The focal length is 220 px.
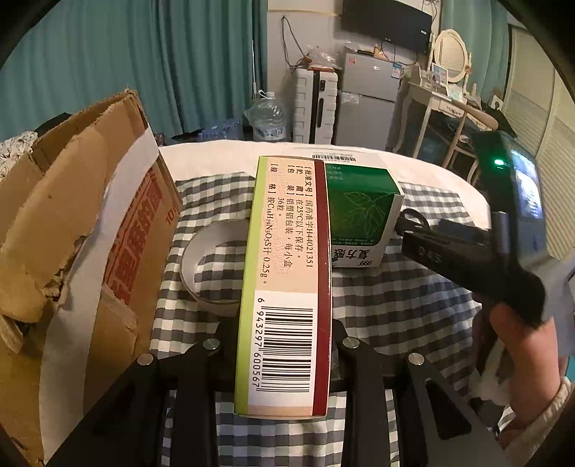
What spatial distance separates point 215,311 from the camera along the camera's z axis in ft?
0.51

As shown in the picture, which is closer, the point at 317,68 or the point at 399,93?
the point at 317,68

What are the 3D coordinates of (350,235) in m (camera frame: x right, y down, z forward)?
(0.053, -0.008, 0.157)

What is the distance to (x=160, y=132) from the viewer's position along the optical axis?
5.071 ft

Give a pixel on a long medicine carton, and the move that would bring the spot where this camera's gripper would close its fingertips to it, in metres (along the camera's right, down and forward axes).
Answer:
(287, 273), offset (0.004, -0.025, -0.049)

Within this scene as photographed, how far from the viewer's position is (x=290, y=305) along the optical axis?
3.04 inches

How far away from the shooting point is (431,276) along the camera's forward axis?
176 millimetres

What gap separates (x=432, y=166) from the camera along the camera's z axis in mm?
305

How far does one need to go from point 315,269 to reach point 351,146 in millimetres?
1566

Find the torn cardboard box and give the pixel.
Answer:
(82, 230)

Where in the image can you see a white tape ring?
(212, 266)

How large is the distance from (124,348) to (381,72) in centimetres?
160.5

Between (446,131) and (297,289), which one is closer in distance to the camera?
(297,289)

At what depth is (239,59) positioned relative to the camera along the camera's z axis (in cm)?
125.9

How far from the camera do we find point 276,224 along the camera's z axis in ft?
0.29

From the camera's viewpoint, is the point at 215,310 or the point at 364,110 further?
the point at 364,110

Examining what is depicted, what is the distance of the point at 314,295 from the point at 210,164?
26.6cm

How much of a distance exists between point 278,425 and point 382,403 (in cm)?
10.6

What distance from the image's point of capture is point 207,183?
233 millimetres

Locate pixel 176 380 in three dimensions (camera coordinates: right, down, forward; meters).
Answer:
(-0.036, 0.048, 0.062)

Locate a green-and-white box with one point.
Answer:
(363, 212)
